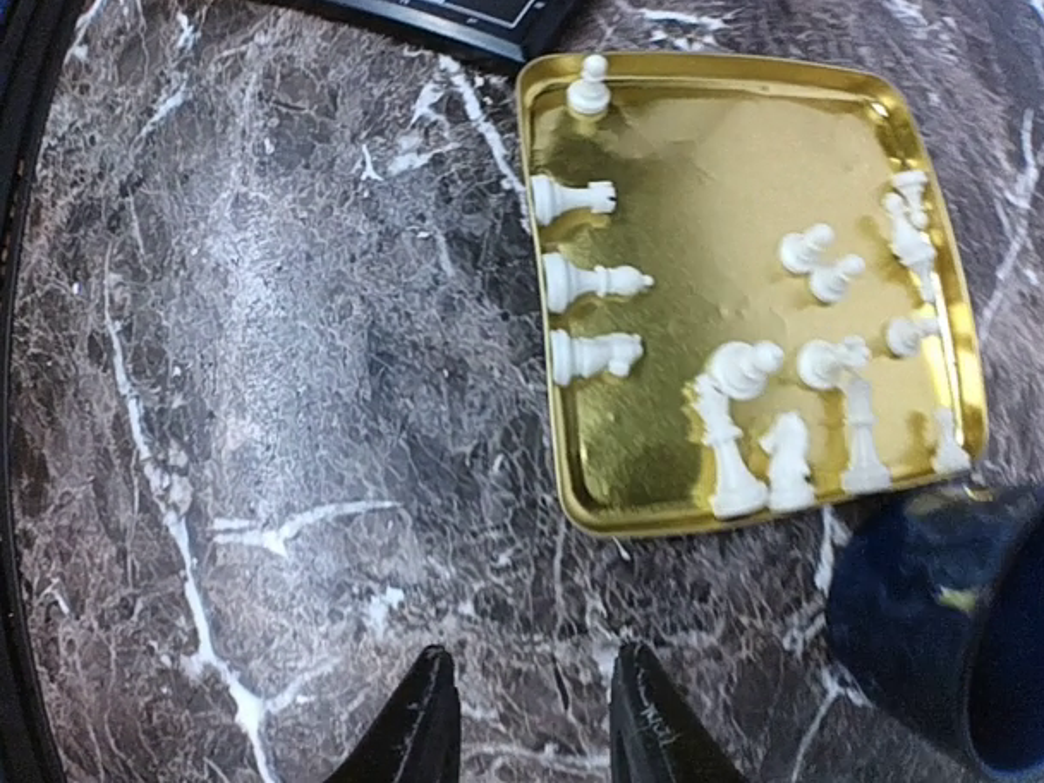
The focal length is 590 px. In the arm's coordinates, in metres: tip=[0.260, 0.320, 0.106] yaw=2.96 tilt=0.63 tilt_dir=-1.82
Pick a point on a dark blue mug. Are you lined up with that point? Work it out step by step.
Dark blue mug: at (964, 601)
Where the gripper would land if it went straight down: (521, 580)
Gap right in the image: about 0.109 m
Gap up in the image: about -0.002 m
Image right, in the arm's axes = (cos(yaw), sin(yaw)) = (cos(2.96), sin(2.96)) = (-0.984, 0.181)
Image up, in the arm's axes = (-sin(yaw), cos(yaw)) = (-0.181, -0.984)
Move = gap right * image right + gap up * image up = 0.109 * (-0.984, 0.181) + (-0.002) * (-0.181, -0.984) = (-0.107, 0.022) m
Goal = tip + move = (0.260, 0.320) + (-0.107, 0.022) = (0.153, 0.342) m
Length of the move = sqrt((-0.107)^2 + 0.022^2) = 0.109 m
Lined up (within 0.02 m)? 0.109 >= 0.02, so no
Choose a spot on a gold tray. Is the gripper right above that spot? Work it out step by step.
Gold tray: at (727, 155)
Where the gripper would land if it went straight down: (521, 580)
Gap right in the image: about 0.080 m
Gap up in the image: about 0.154 m
Image right, in the arm's axes = (cos(yaw), sin(yaw)) = (cos(2.96), sin(2.96)) = (-0.984, 0.181)
Image up, in the arm's axes = (-sin(yaw), cos(yaw)) = (-0.181, -0.984)
Move = gap right * image right + gap up * image up = 0.080 * (-0.984, 0.181) + 0.154 * (-0.181, -0.984) = (-0.107, -0.137) m
Goal = tip + move = (0.260, 0.320) + (-0.107, -0.137) = (0.153, 0.183) m
Length of the move = sqrt((-0.107)^2 + (-0.137)^2) = 0.174 m
Lined up (within 0.02 m)? 0.174 >= 0.02, so no
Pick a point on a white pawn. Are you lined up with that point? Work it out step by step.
White pawn: at (742, 366)
Where the gripper would land if it went straight down: (521, 580)
Gap right in the image: about 0.072 m
Gap up in the image: about 0.069 m
Image right, in the arm's axes = (cos(yaw), sin(yaw)) = (cos(2.96), sin(2.96)) = (-0.984, 0.181)
Image up, in the arm's axes = (-sin(yaw), cos(yaw)) = (-0.181, -0.984)
Move = gap right * image right + gap up * image up = 0.072 * (-0.984, 0.181) + 0.069 * (-0.181, -0.984) = (-0.083, -0.055) m
Goal = tip + move = (0.260, 0.320) + (-0.083, -0.055) = (0.177, 0.265) m
Length of the move = sqrt((-0.083)^2 + (-0.055)^2) = 0.100 m
Lined up (within 0.02 m)? 0.100 >= 0.02, so no
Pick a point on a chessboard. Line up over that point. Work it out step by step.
Chessboard: at (505, 9)
Where the gripper would land if it went straight down: (521, 580)
Gap right in the image: about -0.008 m
Gap up in the image: about 0.213 m
Image right, in the arm's axes = (cos(yaw), sin(yaw)) = (cos(2.96), sin(2.96)) = (-0.984, 0.181)
Image up, in the arm's axes = (-sin(yaw), cos(yaw)) = (-0.181, -0.984)
Move = gap right * image right + gap up * image up = -0.008 * (-0.984, 0.181) + 0.213 * (-0.181, -0.984) = (-0.031, -0.211) m
Goal = tip + move = (0.260, 0.320) + (-0.031, -0.211) = (0.229, 0.109) m
Length of the move = sqrt((-0.031)^2 + (-0.211)^2) = 0.213 m
Lined up to begin with (within 0.02 m)? 0.213 >= 0.02, so no
